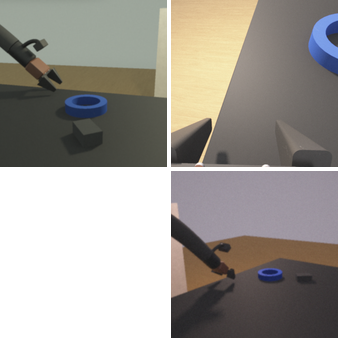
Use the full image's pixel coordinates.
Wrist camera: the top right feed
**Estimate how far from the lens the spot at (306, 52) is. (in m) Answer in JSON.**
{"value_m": 0.201}

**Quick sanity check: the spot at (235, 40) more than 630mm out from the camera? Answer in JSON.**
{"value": true}

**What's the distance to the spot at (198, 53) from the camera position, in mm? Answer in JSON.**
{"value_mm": 1301}

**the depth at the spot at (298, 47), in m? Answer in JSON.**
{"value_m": 0.209}

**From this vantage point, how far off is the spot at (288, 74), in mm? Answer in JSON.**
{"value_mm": 181}

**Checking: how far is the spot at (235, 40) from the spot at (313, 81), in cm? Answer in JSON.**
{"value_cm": 129.1}

